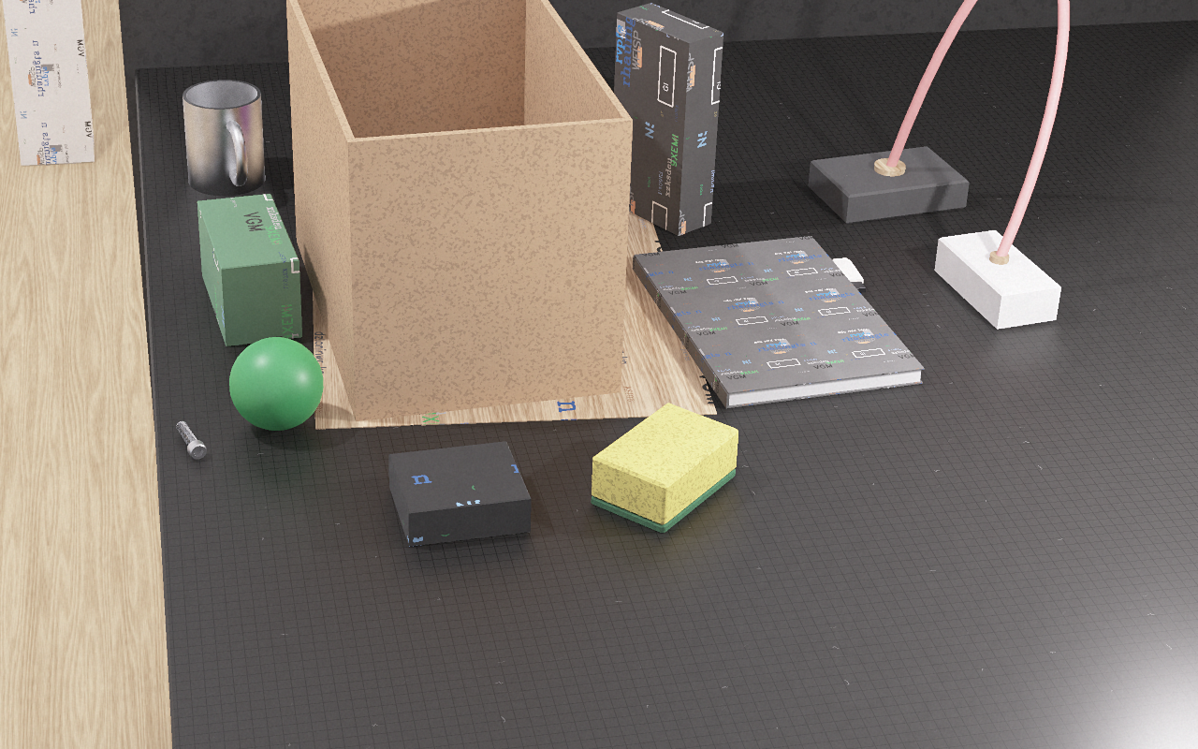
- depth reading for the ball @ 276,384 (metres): 1.48
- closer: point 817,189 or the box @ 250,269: box @ 250,269
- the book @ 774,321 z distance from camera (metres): 1.66
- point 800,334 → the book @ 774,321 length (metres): 0.03
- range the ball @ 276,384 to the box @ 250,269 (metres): 0.15
